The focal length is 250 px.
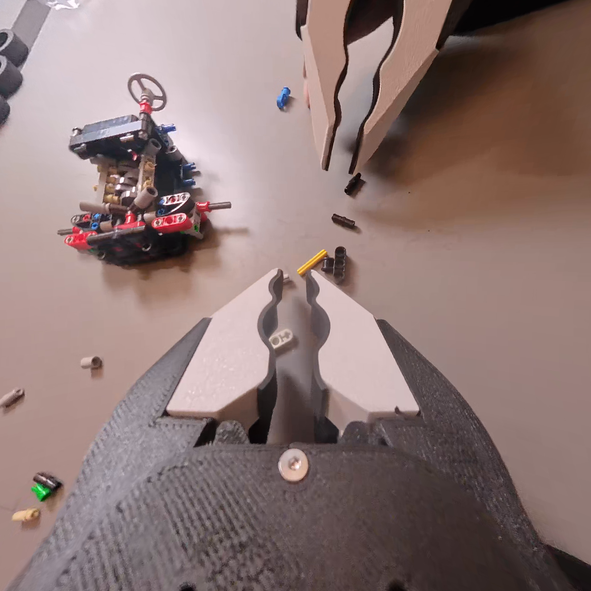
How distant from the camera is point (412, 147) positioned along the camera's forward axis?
0.591 feet

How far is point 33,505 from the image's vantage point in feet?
0.492

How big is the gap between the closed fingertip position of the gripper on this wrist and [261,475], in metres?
0.115

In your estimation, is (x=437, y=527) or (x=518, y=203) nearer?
(x=437, y=527)

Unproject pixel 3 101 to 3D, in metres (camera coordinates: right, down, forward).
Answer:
(-0.299, -0.199, 0.254)

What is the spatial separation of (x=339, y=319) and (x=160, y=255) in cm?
14.6

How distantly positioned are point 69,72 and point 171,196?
248mm

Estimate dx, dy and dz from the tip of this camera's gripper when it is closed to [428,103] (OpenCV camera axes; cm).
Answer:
(10.1, -13.1, 3.5)

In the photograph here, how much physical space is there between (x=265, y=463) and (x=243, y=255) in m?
0.144

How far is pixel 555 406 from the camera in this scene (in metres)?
0.127

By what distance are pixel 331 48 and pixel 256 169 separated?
90mm

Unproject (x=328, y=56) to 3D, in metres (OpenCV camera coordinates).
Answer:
(0.017, -0.119, 0.124)

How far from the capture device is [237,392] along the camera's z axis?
0.068m

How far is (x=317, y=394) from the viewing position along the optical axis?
7.7cm

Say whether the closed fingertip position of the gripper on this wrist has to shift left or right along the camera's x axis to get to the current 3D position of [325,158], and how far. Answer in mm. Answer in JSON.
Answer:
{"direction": "right", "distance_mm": 18}

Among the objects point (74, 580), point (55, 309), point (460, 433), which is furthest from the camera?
point (55, 309)

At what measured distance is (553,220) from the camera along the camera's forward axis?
0.152m

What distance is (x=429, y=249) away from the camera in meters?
0.158

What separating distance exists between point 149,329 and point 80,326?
0.181 ft

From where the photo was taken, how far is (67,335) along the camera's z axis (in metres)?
0.178

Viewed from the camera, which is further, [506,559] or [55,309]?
[55,309]

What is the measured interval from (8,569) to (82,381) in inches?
4.12

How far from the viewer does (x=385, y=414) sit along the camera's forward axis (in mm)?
64

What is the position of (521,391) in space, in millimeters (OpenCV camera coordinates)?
(119, 51, 131)

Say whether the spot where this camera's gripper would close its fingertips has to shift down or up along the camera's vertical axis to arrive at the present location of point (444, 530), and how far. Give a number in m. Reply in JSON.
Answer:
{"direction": "down", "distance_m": 0.054}

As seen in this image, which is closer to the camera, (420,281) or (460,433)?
(460,433)

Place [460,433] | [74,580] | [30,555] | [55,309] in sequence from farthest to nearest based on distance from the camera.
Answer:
[55,309], [30,555], [460,433], [74,580]
